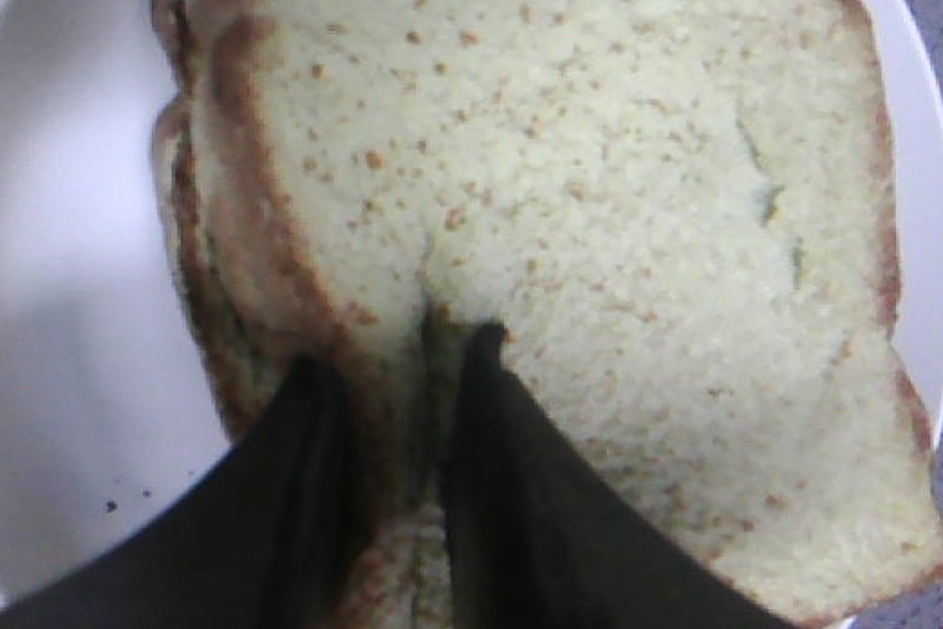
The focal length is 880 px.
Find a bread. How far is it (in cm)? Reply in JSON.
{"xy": [550, 87], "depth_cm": 12.7}
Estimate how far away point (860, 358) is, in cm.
14.6
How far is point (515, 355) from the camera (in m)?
0.128
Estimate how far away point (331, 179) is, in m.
0.118
